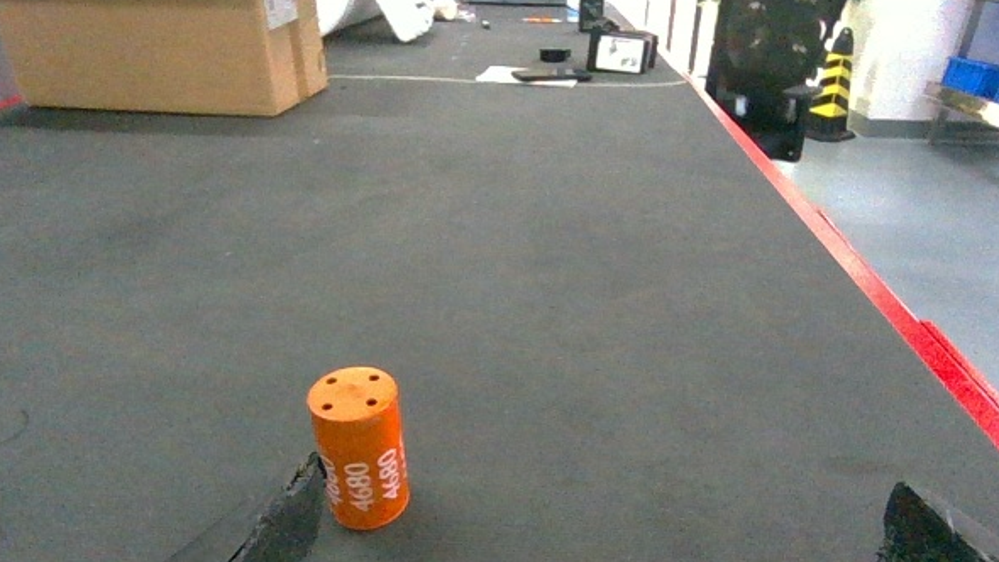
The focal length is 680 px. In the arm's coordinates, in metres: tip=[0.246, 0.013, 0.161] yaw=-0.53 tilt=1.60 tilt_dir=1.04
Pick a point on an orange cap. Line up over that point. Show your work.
Orange cap: pixel (361, 449)
Where the gripper would land: below the image
Gap right in the image ≈ -0.088 m
Gap up in the image ≈ 0.198 m
Image right, in the arm's axes = (cos(yaw), sin(yaw)) = (cos(-0.53), sin(-0.53)) = (0.863, -0.506)
Image up, in the arm's axes = (-sin(yaw), cos(yaw)) = (0.506, 0.863)
Move = gap right × image right + gap up × image up = -0.088 × (0.863, -0.506) + 0.198 × (0.506, 0.863) = (0.024, 0.215) m
Target = tip + move = (0.246, 0.013) + (0.024, 0.215) = (0.270, 0.228) m
Distance to move = √(0.024² + 0.215²) = 0.216 m
Lined up to begin with (within 0.02 m)? 0.216 ≥ 0.02, so no
